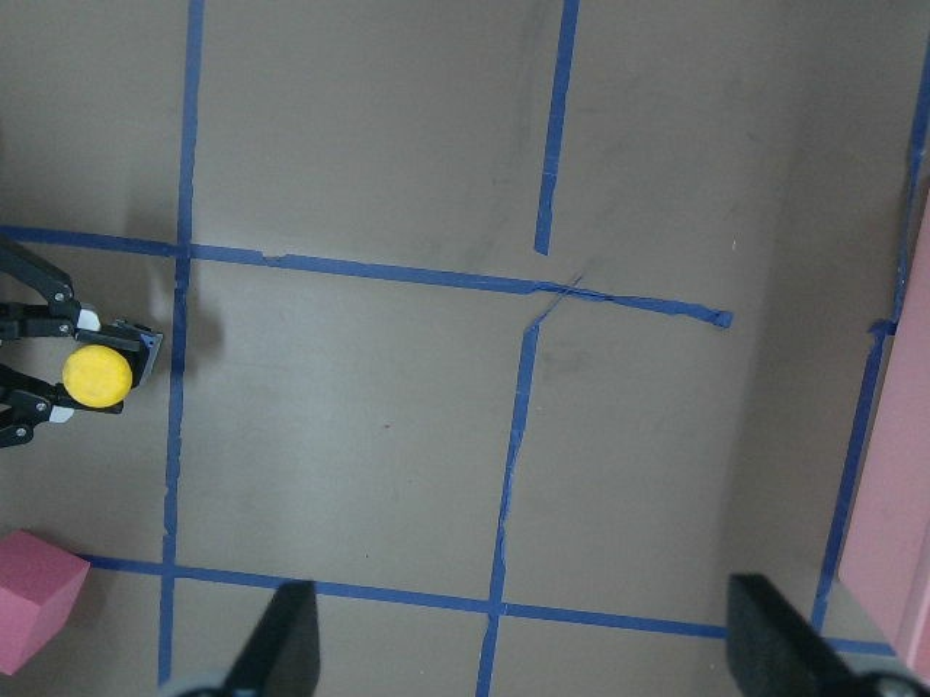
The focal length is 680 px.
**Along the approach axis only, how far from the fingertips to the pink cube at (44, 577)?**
29.0 cm

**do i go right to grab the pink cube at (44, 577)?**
no

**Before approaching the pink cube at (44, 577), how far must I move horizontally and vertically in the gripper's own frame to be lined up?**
left: 30.9 cm, down: 13.1 cm

